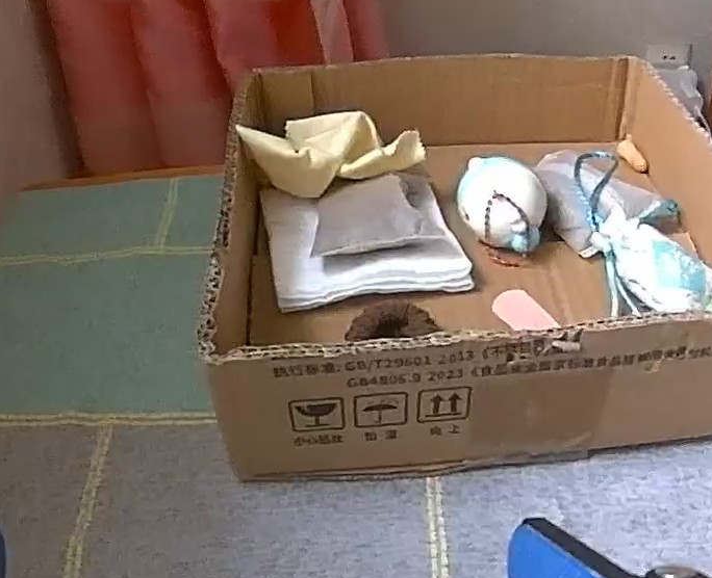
How far is the point at [706, 6] to the point at [632, 483] (mm)?
=> 1116
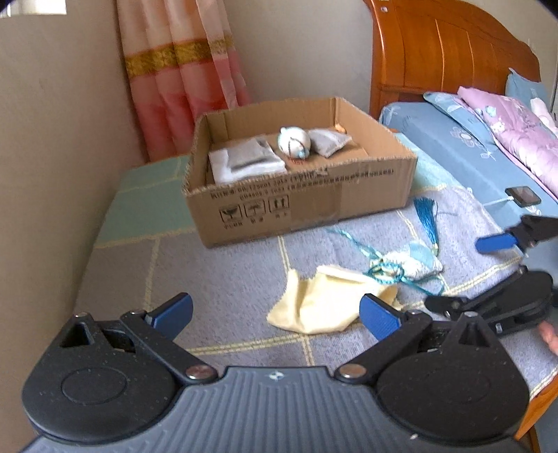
How far is the point at [219, 225] to the point at [385, 206] (mm)?
=> 192
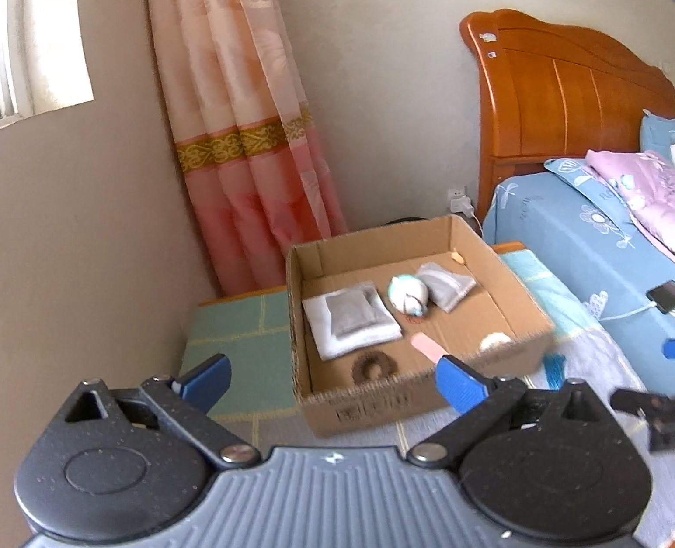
How far is the point at [471, 33] to the point at [264, 334] (mm)?
=> 1101
